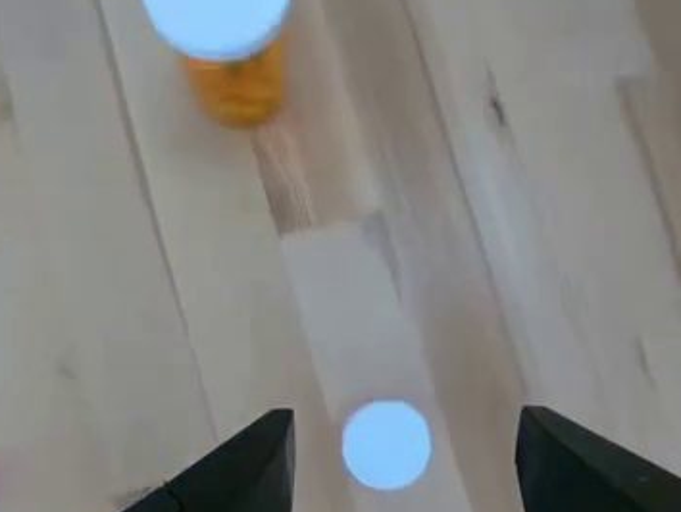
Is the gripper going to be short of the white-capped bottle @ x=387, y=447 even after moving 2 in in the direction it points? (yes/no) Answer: Yes.
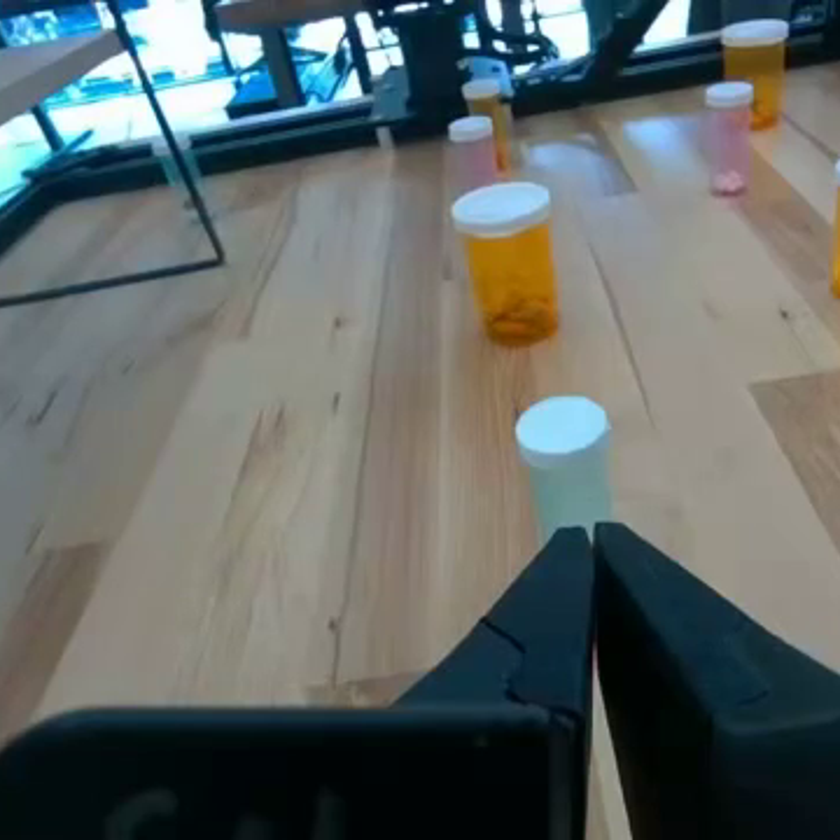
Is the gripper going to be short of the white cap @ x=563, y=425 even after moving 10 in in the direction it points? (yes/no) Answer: No.
